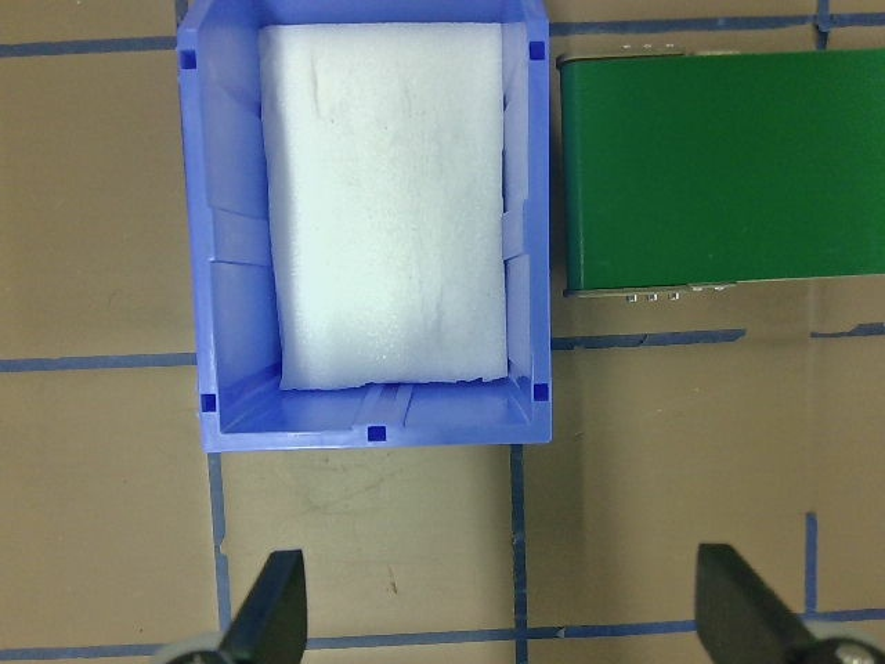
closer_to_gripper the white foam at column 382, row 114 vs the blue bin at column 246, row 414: the blue bin
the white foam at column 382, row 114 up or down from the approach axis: up
